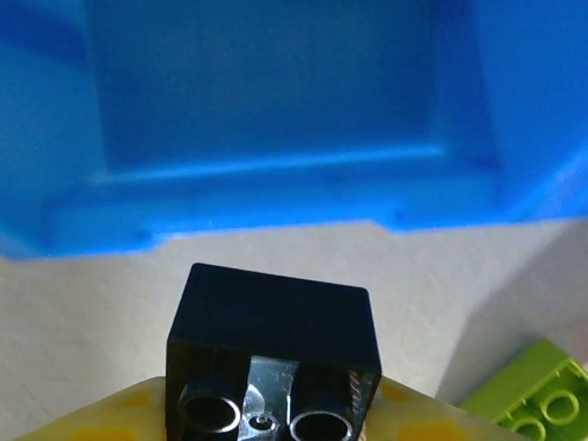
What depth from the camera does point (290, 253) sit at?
7.43 inches

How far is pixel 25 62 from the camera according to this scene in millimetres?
123

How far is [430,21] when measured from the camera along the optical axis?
0.566ft

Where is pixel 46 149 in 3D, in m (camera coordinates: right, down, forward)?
(-0.072, -0.021, 0.130)

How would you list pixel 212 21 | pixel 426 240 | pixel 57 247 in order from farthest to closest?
pixel 426 240 → pixel 212 21 → pixel 57 247

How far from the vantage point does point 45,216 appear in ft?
0.408

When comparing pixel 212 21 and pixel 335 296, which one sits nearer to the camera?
pixel 335 296

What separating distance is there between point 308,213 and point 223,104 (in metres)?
0.068

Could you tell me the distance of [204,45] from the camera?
0.560 feet

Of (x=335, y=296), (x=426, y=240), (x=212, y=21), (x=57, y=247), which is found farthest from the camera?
(x=426, y=240)

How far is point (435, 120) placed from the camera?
176mm

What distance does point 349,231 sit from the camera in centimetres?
18.8

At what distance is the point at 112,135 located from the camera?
17.3 cm

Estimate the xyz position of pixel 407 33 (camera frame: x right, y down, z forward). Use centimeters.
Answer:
(4.1, -6.8, 17.3)

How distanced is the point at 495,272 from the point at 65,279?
0.177 meters

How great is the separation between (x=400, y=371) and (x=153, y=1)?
0.581 feet

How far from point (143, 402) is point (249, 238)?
11.3 centimetres

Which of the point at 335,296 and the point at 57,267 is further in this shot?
the point at 57,267

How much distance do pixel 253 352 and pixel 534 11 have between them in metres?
0.099

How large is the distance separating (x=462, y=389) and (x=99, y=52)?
0.200 metres

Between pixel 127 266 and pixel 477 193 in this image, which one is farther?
pixel 127 266

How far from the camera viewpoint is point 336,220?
13.3 cm

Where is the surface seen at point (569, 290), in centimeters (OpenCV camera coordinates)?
(11.2, 2.9, 19.7)
